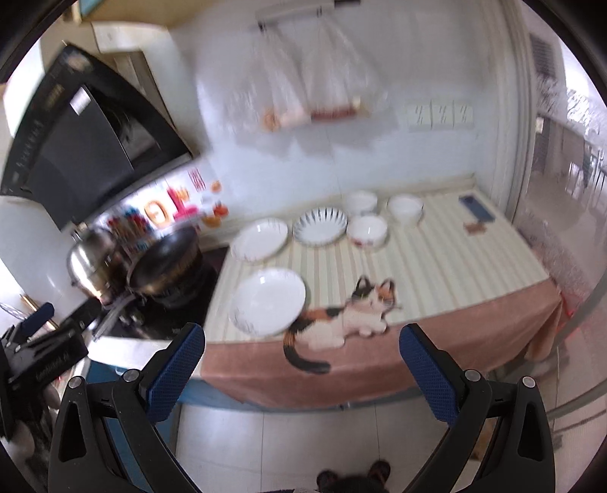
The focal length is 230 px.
[request] For the log: distance between pixel (272, 186) and the blue-streaked plate at (320, 226)? Report lengths in millimetres.
[reply] Approximately 215 millimetres.
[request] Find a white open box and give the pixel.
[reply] I can't see the white open box here.
[request] Give a pixel on a phone, and its distance along the optical axis in millimetres.
[reply] (476, 208), 639 millimetres
